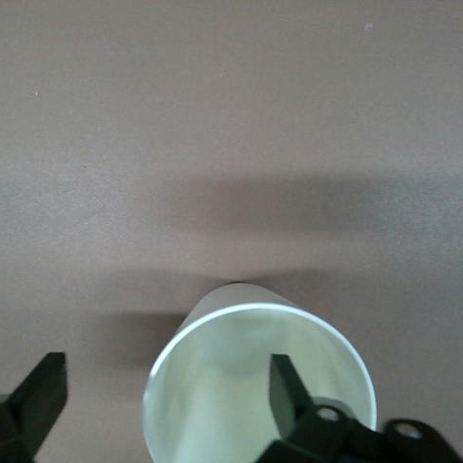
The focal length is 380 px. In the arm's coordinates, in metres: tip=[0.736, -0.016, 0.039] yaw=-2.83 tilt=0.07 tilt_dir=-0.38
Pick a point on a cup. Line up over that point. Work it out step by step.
Cup: pixel (205, 397)
Going straight down, the gripper lands at: (167, 377)
Gap right in the image ≈ 0.016 m
Gap up in the image ≈ -0.019 m
Image right, in the arm's axes = (cos(yaw), sin(yaw)) = (cos(-2.83), sin(-2.83)) = (-0.952, -0.307)
Image up, in the arm's axes = (-sin(yaw), cos(yaw)) = (0.307, -0.952)
Move = gap right × image right + gap up × image up = 0.016 × (-0.952, -0.307) + (-0.019) × (0.307, -0.952) = (-0.021, 0.013) m
Goal = tip + move = (0.736, -0.016) + (-0.021, 0.013) = (0.715, -0.003) m
Length of the move = √((-0.021)² + 0.013²) = 0.025 m
Lined up to begin with (within 0.02 m)? 0.025 ≥ 0.02, so no
